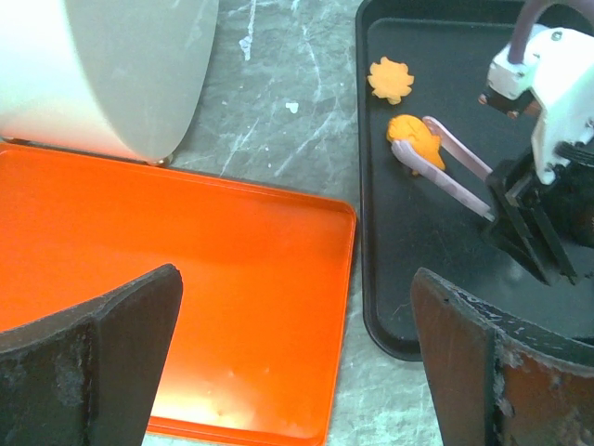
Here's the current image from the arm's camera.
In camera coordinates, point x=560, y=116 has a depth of 8.1 inches.
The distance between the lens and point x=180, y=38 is 11.2 inches.
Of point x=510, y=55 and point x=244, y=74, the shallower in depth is point x=510, y=55.
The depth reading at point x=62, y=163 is 14.0 inches.
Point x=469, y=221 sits 14.0 inches from the camera.
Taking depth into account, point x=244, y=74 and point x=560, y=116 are 10.8 inches apart.
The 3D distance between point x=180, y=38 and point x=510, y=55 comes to 8.4 inches.
